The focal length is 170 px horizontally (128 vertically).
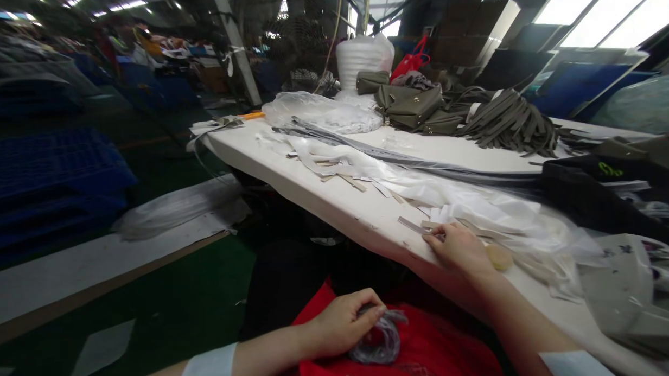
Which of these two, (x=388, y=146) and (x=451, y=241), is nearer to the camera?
(x=451, y=241)

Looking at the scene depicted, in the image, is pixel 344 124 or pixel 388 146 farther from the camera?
pixel 344 124

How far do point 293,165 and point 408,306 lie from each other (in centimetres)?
61.1

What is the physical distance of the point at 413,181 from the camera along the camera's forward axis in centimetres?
50.3

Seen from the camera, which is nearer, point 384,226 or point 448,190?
point 384,226

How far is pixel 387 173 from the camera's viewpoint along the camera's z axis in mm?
521

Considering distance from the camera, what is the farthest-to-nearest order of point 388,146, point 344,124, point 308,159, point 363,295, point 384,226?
point 344,124, point 388,146, point 308,159, point 384,226, point 363,295

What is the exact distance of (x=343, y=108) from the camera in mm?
797

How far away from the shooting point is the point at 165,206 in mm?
1197

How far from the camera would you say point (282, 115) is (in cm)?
82.9

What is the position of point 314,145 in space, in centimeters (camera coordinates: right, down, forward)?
(-7.2, -20.4, 63.1)

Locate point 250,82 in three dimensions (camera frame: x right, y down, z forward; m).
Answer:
(-0.420, -0.707, 0.909)

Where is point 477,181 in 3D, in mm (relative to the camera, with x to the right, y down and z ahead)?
(459, -27, 506)

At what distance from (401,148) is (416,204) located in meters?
0.355

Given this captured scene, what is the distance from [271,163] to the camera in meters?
0.610

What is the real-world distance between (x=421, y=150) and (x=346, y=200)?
16.96 inches

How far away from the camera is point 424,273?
376 millimetres

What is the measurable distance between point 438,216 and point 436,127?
639mm

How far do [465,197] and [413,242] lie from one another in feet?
0.829

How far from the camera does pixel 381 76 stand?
1001 millimetres

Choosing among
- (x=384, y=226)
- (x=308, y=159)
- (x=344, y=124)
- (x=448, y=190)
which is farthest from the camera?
(x=344, y=124)

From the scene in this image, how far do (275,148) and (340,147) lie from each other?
0.262 m

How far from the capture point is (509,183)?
1.564 ft
